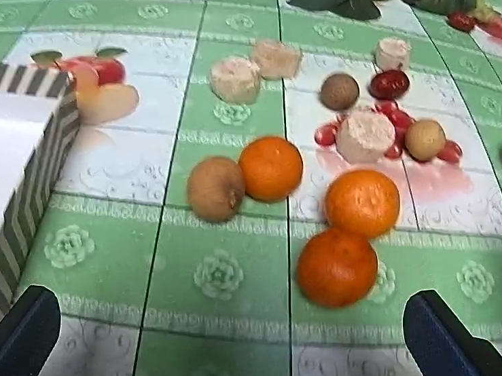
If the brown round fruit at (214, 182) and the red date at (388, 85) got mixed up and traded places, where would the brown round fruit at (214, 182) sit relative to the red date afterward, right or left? right
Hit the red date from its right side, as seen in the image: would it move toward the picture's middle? yes
